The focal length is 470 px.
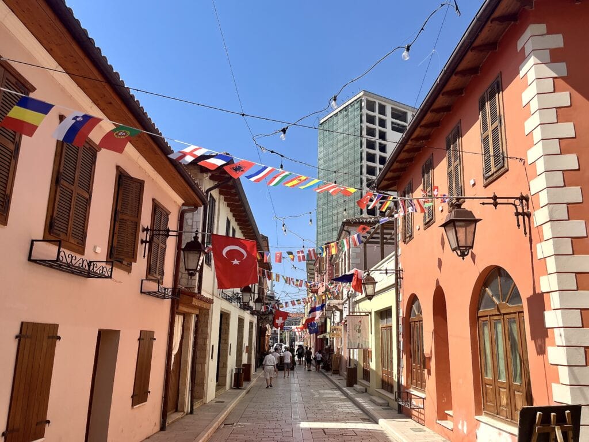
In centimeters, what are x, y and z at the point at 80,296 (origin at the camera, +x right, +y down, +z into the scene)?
(-314, 110, 695)

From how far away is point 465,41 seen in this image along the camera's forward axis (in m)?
8.01

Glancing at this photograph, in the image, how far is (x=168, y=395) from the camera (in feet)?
36.5

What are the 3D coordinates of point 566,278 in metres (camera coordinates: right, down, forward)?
(3.50, 0.74, 6.11)

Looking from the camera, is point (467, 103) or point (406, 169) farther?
point (406, 169)

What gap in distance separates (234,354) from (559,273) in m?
16.7

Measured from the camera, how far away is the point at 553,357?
20.2ft

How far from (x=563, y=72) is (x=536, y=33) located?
71cm

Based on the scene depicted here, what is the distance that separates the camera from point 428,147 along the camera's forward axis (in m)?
11.8

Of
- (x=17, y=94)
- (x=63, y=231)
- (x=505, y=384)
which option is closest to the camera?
(x=17, y=94)

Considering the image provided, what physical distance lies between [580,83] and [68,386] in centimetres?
844

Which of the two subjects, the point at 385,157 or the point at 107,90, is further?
the point at 385,157

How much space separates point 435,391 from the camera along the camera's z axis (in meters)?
10.9

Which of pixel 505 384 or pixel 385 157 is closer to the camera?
pixel 505 384

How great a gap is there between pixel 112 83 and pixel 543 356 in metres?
7.04

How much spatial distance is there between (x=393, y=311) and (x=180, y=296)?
703 centimetres

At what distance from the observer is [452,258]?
32.9ft

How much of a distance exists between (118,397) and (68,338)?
2.40 m

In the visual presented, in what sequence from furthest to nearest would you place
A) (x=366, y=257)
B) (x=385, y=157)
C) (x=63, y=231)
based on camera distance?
1. (x=385, y=157)
2. (x=366, y=257)
3. (x=63, y=231)

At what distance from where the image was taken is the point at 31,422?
570cm

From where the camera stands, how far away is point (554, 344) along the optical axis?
614 cm

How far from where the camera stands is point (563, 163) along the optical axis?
21.2 feet

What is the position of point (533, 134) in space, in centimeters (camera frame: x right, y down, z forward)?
(343, -124, 680)
